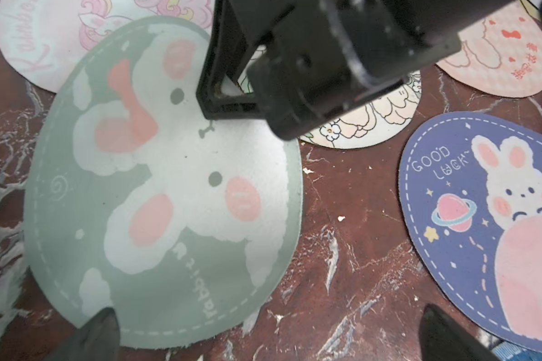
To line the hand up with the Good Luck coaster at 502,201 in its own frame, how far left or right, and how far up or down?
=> right by 19.0 centimeters; down by 6.3 centimeters
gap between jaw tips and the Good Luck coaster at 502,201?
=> 24.4 centimeters
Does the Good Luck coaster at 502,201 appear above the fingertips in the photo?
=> yes
